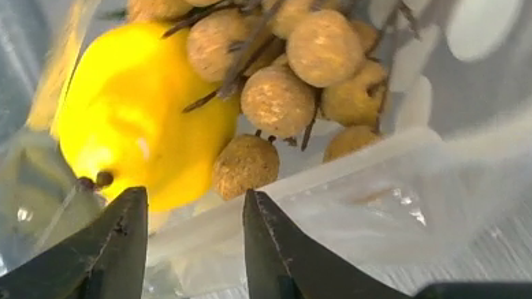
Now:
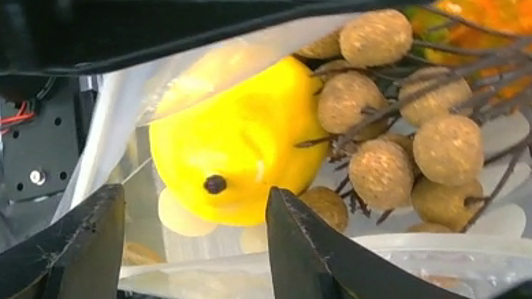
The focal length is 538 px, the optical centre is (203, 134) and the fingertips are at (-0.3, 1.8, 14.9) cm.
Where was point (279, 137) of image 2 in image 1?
[156, 107]
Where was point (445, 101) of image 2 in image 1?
[303, 3]
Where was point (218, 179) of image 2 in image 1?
[104, 174]
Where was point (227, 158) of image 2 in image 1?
[107, 149]
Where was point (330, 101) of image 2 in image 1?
[194, 55]
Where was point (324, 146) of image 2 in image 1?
[218, 98]
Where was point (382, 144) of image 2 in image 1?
[261, 73]
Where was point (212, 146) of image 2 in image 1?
[90, 143]
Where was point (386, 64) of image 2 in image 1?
out of view
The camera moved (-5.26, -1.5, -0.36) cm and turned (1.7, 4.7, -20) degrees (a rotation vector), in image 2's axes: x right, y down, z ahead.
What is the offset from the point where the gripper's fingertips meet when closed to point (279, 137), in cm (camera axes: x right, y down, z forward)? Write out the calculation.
Same point in image 1: (156, 107)
Lens distortion: small
Corrected for the turn = (156, 107) rotated by (-1.7, -4.7, 20) degrees = (122, 100)
Parallax in x = 122 - 279 = -157 px
Pixels from centre = 122 - 203 = -81 px
Depth = (focal length · move right - pixels from centre · move ahead) / parallax = (538 · (-5.26) - (-81) · (-0.36)) / (-157) = (-2829.88 - 29.16) / (-157) = -2859.04 / (-157) = 18.2 cm
Right of the camera = (x - centre x) · depth / focal length = (279 - 203) · 18.2 / 538 = 2.6 cm
Down from the camera = (y - centre y) · depth / focal length = (137 - 134) · 18.2 / 538 = 0.1 cm
From the fingertips = (right, down, depth) - fingertips = (2.6, 0.1, 18.2) - (-0.3, 1.8, 14.9) = (2.9, -1.7, 3.3) cm
Is that point where the fingertips would close? no
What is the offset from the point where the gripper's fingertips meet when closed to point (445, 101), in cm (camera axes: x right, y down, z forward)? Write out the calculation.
Same point in image 1: (303, 3)
Lens distortion: small
Corrected for the turn = (303, 3) rotated by (-1.7, -4.7, 20) degrees = (293, 55)
Parallax in x = 293 - 445 = -152 px
Pixels from centre = 293 - 203 = 90 px
Depth = (focal length · move right - pixels from centre · move ahead) / parallax = (538 · (-5.26) - 90 · (-0.36)) / (-152) = (-2829.88 - (-32.4)) / (-152) = -2797.48 / (-152) = 18.4 cm
Right of the camera = (x - centre x) · depth / focal length = (445 - 203) · 18.4 / 538 = 8.3 cm
Down from the camera = (y - centre y) · depth / focal length = (101 - 134) · 18.4 / 538 = -1.1 cm
From the fingertips = (right, down, depth) - fingertips = (8.3, -1.1, 18.4) - (-0.3, 1.8, 14.9) = (8.6, -2.9, 3.5) cm
Is that point where the fingertips would close? no
